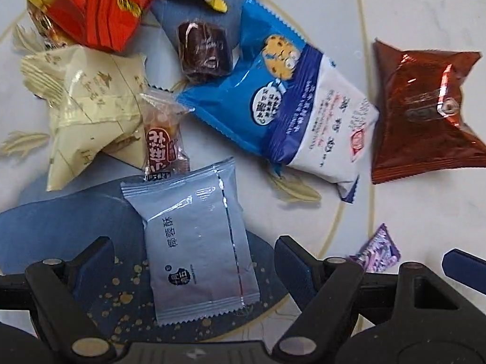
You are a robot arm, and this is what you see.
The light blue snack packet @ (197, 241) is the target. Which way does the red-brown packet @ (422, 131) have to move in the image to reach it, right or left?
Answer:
Left
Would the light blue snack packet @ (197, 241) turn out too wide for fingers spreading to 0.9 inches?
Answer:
Yes
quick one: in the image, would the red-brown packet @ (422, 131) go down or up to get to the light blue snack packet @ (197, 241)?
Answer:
Down
